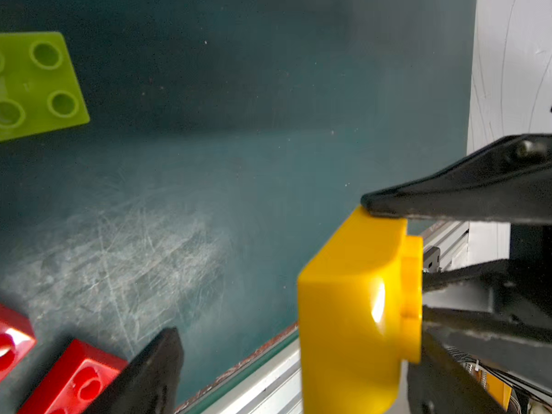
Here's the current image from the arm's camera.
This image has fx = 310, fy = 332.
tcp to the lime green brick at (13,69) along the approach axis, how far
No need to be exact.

Around 4 centimetres.

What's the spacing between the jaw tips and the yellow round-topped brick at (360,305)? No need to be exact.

Around 3 centimetres.

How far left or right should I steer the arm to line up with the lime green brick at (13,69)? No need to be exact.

10 centimetres left.

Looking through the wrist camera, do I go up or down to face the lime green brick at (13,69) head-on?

Up.

